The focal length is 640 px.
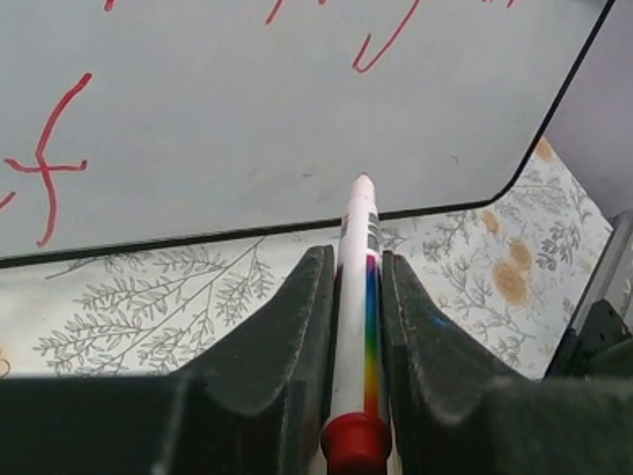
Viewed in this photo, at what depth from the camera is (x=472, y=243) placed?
0.506 m

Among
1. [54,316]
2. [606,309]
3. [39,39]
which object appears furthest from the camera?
[606,309]

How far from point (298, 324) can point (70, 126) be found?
178 millimetres

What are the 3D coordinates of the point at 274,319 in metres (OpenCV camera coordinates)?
(-0.006, 0.013, 0.102)

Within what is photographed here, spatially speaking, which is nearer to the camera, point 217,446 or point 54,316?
point 217,446

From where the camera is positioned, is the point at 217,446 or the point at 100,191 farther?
the point at 100,191

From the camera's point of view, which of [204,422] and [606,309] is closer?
[204,422]

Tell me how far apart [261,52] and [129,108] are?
57 mm

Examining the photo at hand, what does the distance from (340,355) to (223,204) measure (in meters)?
0.210

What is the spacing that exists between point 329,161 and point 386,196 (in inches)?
2.25

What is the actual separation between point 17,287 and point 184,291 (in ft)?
0.257

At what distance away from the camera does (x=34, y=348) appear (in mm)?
280

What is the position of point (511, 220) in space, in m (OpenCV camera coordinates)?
(0.175, -0.015, 0.560)

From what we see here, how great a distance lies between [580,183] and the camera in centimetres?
73.2

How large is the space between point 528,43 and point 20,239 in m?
0.271

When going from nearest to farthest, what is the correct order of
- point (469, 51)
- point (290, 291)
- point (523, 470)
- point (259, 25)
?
point (523, 470), point (290, 291), point (259, 25), point (469, 51)

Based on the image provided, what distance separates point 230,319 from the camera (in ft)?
1.125

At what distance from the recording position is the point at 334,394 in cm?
10.0

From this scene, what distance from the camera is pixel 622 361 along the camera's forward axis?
47.6cm

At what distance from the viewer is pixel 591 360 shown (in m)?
0.507

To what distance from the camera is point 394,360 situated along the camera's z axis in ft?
0.284

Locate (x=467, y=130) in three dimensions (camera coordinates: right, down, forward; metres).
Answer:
(0.089, -0.062, 0.366)

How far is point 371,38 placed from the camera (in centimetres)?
28.5
